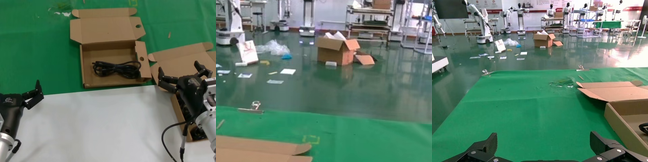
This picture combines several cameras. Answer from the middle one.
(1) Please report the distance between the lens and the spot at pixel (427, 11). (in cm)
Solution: Maybe 518.6cm.
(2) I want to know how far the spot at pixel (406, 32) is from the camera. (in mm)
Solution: Depth: 5602mm.
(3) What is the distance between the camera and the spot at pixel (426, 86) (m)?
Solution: Close to 3.433m.
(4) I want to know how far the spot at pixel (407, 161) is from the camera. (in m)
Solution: I'd estimate 0.548m.
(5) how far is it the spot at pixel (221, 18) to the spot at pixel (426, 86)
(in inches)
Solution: Looks like 166.1in.
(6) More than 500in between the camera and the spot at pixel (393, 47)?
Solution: No
